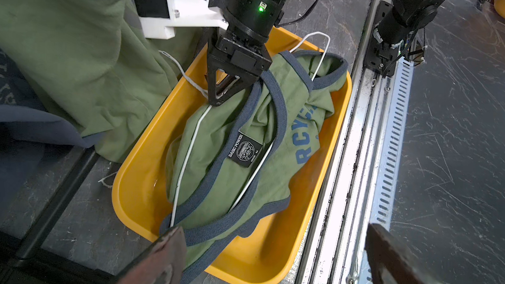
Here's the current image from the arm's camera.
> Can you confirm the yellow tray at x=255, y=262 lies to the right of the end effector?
no
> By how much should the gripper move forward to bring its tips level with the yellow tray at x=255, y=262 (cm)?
12.3 centimeters
